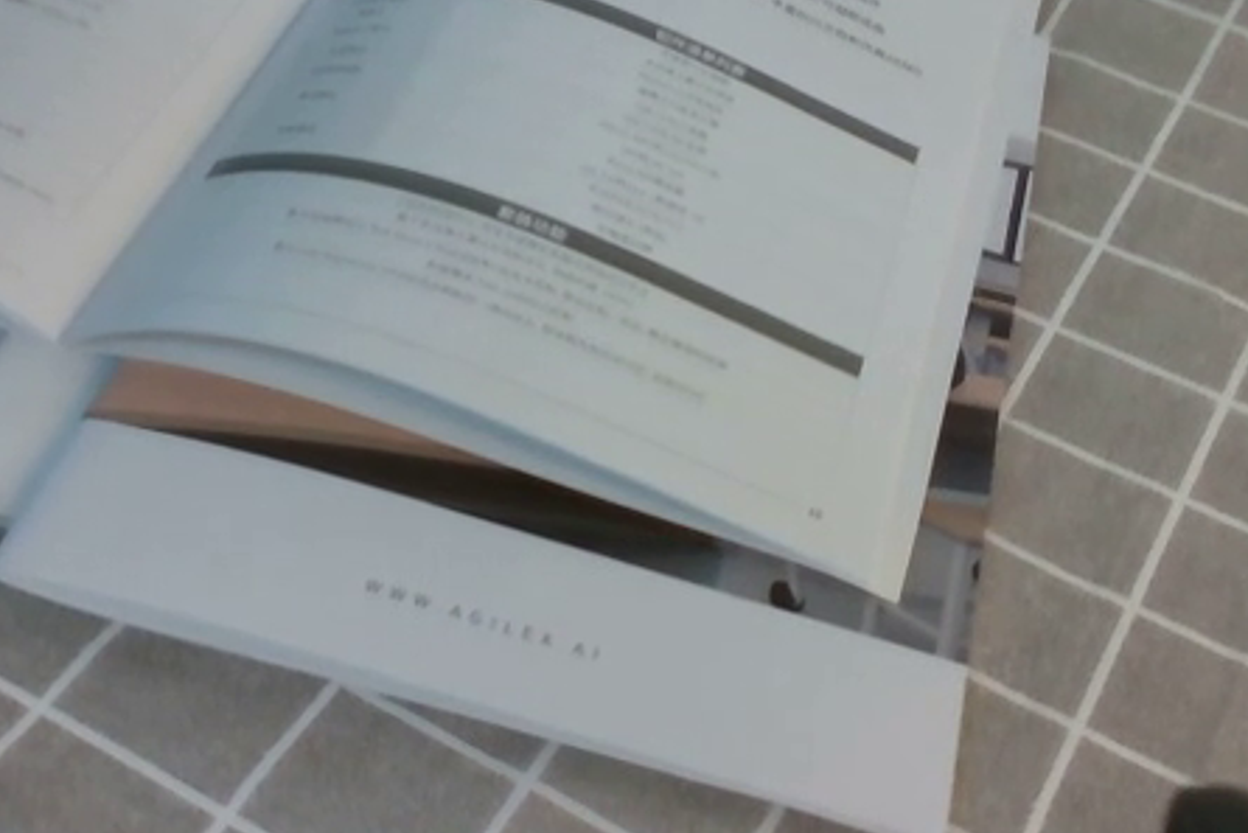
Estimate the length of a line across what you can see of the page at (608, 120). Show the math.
Physical size ≈ 20.0 cm
Edge pixels: (305, 26), (982, 238)
Apparent size = √((982 − 305)² + (238 − 26)²) = 709 px
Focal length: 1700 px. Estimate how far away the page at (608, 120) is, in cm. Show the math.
Depth = focal length × physical size ÷ apparent size = 1700 × 20.0 ÷ 709 = 48.0 cm
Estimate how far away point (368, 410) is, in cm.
39.6
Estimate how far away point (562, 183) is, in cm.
43.6
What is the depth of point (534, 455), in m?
0.395
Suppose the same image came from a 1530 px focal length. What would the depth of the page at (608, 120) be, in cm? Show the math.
Depth = focal length × physical size ÷ apparent size = 1530 × 20.0 ÷ 709 = 43.2 cm
